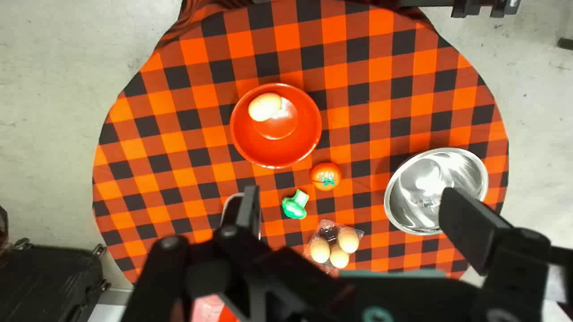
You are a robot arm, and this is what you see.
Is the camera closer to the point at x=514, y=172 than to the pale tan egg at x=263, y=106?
Nope.
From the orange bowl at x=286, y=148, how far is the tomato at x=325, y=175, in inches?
3.8 inches.
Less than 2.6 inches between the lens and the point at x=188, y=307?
Nope.
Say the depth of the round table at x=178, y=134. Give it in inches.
25.5 inches.
